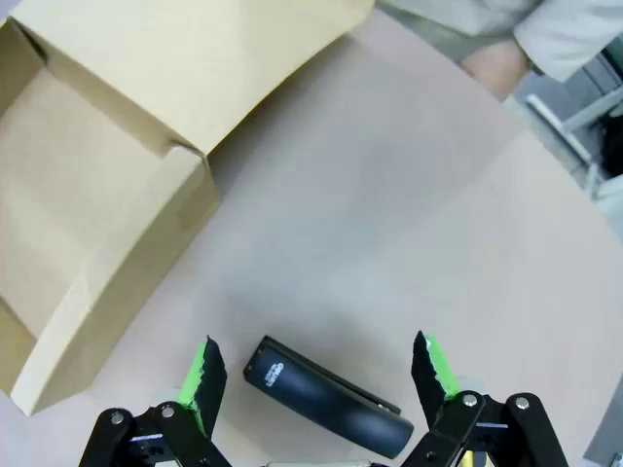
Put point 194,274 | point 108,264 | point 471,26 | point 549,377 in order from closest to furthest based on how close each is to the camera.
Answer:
point 108,264
point 194,274
point 549,377
point 471,26

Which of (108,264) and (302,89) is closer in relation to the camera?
(108,264)

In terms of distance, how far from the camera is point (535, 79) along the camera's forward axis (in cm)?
144.8

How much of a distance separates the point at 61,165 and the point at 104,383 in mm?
180

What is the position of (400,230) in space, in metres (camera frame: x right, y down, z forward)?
(0.070, -0.010, 0.272)

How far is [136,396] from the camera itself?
0.732ft

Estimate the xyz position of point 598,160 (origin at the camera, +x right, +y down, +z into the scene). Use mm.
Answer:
(1574, -457, 1443)

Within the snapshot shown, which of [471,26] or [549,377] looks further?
[471,26]

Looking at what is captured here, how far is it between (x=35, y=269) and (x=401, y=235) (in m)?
0.30

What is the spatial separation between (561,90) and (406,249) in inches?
76.87

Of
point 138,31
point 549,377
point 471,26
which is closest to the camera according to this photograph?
point 138,31

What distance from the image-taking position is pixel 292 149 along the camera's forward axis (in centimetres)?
27.1

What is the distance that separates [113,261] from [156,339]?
3.99 inches

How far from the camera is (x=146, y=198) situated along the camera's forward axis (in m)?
0.16

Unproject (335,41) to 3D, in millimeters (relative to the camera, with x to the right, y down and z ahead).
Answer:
(23, -190, 296)

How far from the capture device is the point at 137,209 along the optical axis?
0.517 feet

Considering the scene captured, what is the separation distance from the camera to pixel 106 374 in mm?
222

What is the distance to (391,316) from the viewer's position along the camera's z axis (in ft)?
0.85

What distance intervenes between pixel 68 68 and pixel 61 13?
48 millimetres

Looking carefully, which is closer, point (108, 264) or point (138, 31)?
point (108, 264)

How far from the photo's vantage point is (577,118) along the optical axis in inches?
50.47

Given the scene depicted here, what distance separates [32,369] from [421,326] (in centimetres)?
26.4

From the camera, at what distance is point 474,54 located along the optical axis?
14.83 inches
